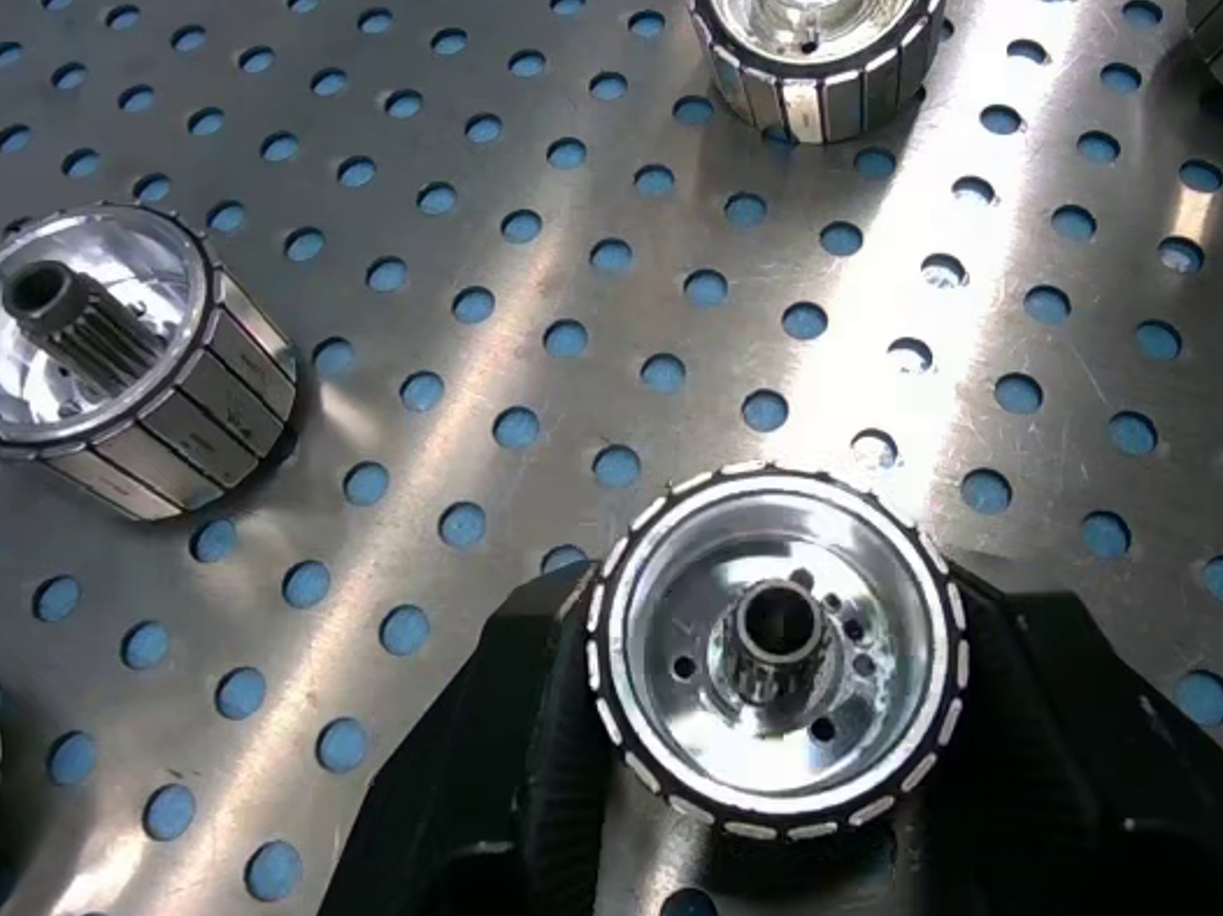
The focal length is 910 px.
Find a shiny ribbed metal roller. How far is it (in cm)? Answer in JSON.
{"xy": [101, 356], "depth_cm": 10.9}
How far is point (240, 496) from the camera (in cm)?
12.7
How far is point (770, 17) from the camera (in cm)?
12.8
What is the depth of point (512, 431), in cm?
12.8
